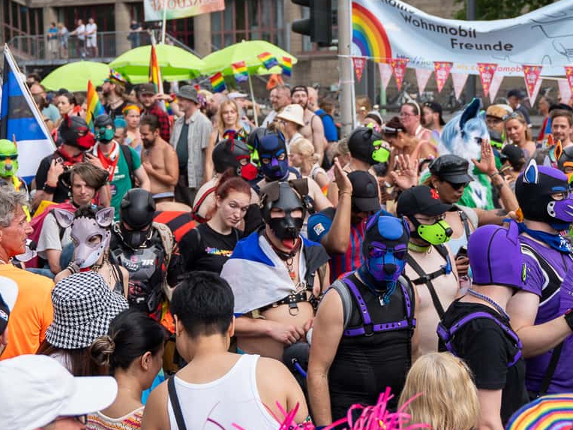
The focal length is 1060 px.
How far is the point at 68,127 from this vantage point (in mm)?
7314

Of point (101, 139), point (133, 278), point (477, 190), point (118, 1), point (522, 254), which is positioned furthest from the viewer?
point (118, 1)

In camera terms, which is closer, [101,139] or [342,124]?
[342,124]

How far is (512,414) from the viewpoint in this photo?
4.67 metres

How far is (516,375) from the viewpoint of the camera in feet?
15.1

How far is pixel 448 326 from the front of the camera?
423 cm

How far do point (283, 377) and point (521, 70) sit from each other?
6.39 meters

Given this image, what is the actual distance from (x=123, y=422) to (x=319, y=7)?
654 cm

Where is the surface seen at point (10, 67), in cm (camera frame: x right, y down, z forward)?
(-233, -124, 888)

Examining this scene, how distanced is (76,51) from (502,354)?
3832cm

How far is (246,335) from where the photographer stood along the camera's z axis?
4.98 meters

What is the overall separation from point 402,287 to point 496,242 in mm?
431

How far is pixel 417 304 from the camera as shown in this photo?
14.7 feet

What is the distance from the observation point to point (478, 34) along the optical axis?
9258 millimetres

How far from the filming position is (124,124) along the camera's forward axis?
37.1 feet

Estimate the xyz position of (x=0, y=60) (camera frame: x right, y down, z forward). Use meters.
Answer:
(-11.59, -6.26, 42.60)

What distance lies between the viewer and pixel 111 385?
106 inches

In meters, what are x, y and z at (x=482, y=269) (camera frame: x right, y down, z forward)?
(0.81, 0.22, 4.39)

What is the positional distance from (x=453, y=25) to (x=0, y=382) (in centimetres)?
748

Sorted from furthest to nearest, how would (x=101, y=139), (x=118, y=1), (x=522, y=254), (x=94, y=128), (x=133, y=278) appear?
1. (x=118, y=1)
2. (x=94, y=128)
3. (x=101, y=139)
4. (x=133, y=278)
5. (x=522, y=254)

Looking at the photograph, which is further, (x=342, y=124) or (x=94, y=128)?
(x=94, y=128)

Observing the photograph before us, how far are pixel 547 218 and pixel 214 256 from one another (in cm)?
176

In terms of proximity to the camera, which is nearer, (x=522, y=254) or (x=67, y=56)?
(x=522, y=254)
